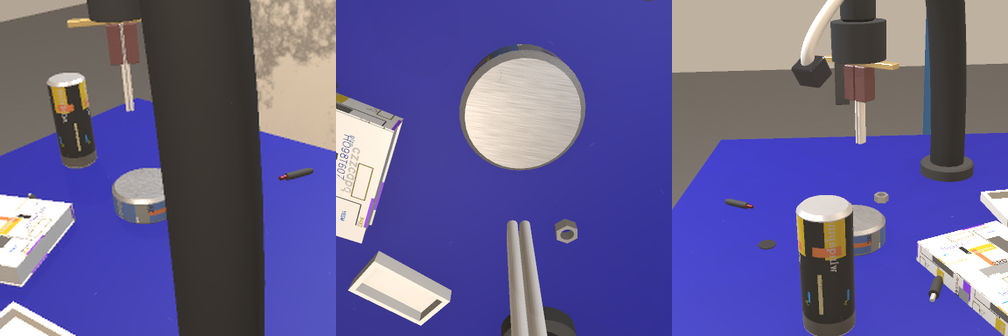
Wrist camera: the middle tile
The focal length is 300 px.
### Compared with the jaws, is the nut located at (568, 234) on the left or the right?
right

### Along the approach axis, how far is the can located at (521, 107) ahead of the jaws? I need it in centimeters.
10.1 centimeters

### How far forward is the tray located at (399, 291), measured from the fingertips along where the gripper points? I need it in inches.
5.3 inches

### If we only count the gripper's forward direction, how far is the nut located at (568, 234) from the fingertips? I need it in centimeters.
13.2 centimeters

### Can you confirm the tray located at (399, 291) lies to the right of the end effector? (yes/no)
no

